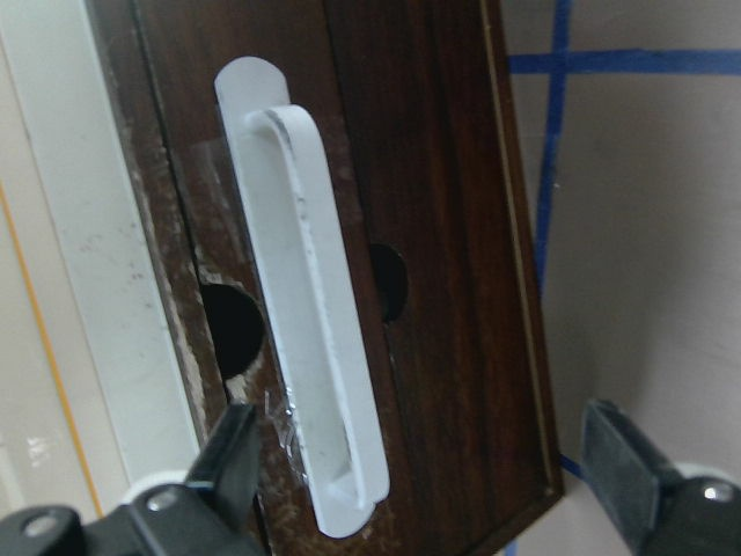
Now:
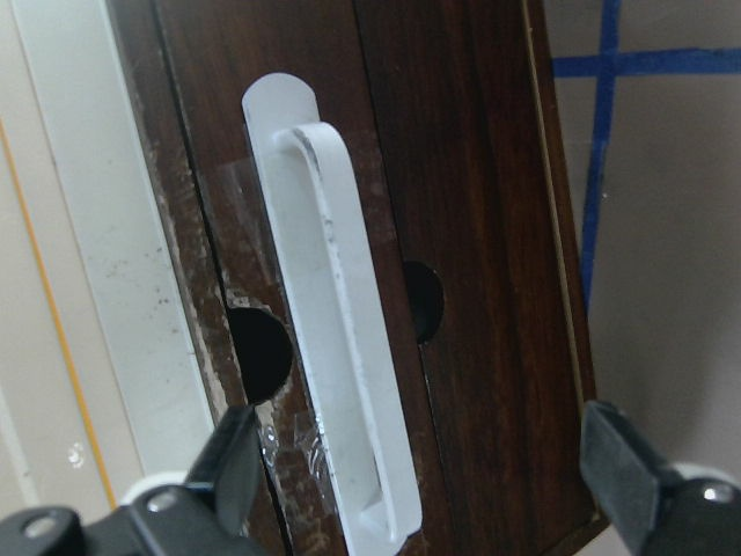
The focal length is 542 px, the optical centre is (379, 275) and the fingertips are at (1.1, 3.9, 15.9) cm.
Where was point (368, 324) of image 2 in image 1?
[339, 298]
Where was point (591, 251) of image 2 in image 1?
[544, 239]
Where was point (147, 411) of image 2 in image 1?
[120, 384]
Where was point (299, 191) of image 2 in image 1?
[270, 172]
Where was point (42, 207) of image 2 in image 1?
[15, 180]
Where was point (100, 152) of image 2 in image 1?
[73, 126]
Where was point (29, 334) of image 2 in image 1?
[3, 306]
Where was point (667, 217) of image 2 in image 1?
[613, 206]
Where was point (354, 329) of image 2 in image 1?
[326, 303]
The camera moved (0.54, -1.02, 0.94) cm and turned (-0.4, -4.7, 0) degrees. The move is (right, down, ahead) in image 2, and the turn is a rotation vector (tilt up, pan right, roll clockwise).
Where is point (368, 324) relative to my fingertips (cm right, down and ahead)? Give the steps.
Same point in image 1: (339, 298)
Lens distortion: small
With the camera's turn undone = (339, 298) rotated by (0.4, 4.7, 0) degrees = (384, 294)
Disparity in y = 294 − 324 = -30 px
Pixels from centre = 294 − 275 = 19 px
Depth = (focal length × move down − pixels from centre × move ahead) / disparity = (542 × (-1.02) − 19 × 0.94) / (-30) = (-552.84 − 17.86) / (-30) = -570.7 / (-30) = 19.0 cm
Right of the camera = (x − centre x) × depth / focal length = (368 − 379) × 19.0 / 542 = -0.4 cm
Down from the camera = (y − centre y) × depth / focal length = (324 − 275) × 19.0 / 542 = 1.7 cm
From the fingertips = (right, down, depth) − fingertips = (-0.4, 1.7, 19.0) − (1.1, 3.9, 15.9) = (-1.5, -2.2, 3.1) cm
Would closing now pinch that exact spot? no
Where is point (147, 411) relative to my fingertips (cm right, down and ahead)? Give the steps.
Same point in image 1: (120, 384)
Lens distortion: small
With the camera's turn undone = (120, 384) rotated by (0.4, 4.7, 0) degrees = (173, 376)
Disparity in y = 376 − 411 = -35 px
Pixels from centre = 376 − 275 = 101 px
Depth = (focal length × move down − pixels from centre × move ahead) / disparity = (542 × (-1.02) − 101 × 0.94) / (-35) = (-552.84 − 94.94) / (-35) = -647.78 / (-35) = 18.5 cm
Right of the camera = (x − centre x) × depth / focal length = (147 − 379) × 18.5 / 542 = -7.9 cm
Down from the camera = (y − centre y) × depth / focal length = (411 − 275) × 18.5 / 542 = 4.6 cm
From the fingertips = (right, down, depth) − fingertips = (-7.9, 4.6, 18.5) − (1.1, 3.9, 15.9) = (-9.0, 0.7, 2.6) cm
Would closing now pinch that exact spot? no
